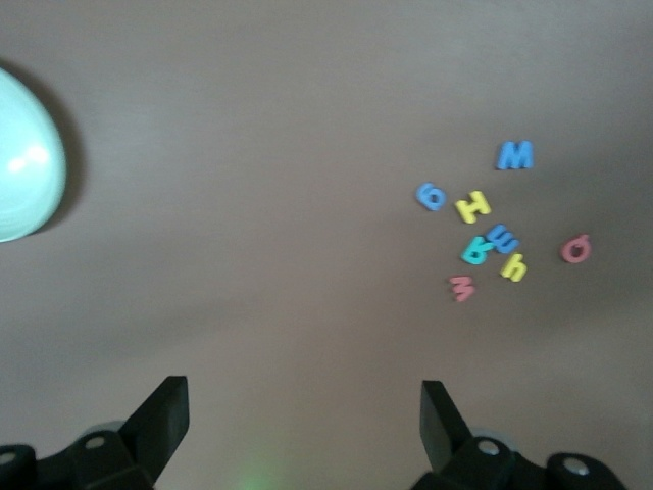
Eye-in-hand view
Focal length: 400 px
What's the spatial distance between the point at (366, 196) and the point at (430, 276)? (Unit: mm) About 133 mm.
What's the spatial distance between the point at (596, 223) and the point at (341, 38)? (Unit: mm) About 385 mm.
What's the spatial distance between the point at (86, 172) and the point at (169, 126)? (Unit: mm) About 113 mm.
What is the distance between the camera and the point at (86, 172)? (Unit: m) I'd say 0.453 m.
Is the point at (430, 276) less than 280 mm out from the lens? no
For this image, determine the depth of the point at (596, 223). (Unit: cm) Around 49.6 cm.
